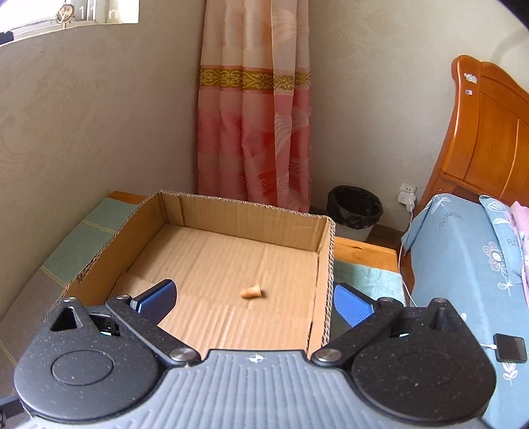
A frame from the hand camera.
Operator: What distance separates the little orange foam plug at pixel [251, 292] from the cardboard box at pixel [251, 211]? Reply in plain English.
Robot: The distance from the little orange foam plug at pixel [251, 292] to the cardboard box at pixel [251, 211] is 4.3 inches.
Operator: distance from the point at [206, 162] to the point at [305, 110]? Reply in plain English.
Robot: Measured in 3D, the distance from the point at [206, 162] to the point at [305, 110] is 15.0 inches.
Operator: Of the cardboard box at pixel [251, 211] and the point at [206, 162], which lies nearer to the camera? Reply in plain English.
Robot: Weighing the cardboard box at pixel [251, 211] against the point at [206, 162] for camera distance, the nearer is the cardboard box at pixel [251, 211].
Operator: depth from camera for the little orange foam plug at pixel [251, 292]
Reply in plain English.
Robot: The little orange foam plug at pixel [251, 292] appears at a camera distance of 11.2 inches.
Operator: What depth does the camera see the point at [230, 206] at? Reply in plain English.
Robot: The estimated depth of the point at [230, 206] from the camera is 13.1 inches.
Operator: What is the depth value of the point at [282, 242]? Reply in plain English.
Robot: The image puts the point at [282, 242] at a depth of 13.8 inches.
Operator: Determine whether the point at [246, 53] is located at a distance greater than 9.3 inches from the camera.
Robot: Yep
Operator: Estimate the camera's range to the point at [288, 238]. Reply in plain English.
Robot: The z-distance from the camera to the point at [288, 238] is 13.5 inches.
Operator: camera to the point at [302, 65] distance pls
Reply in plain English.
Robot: The point at [302, 65] is at a depth of 25.9 inches.
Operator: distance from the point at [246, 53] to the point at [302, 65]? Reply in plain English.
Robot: From the point at [246, 53] to the point at [302, 65] it is 8.0 inches.
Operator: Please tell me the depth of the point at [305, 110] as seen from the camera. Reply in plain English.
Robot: The z-distance from the camera to the point at [305, 110] is 30.3 inches.
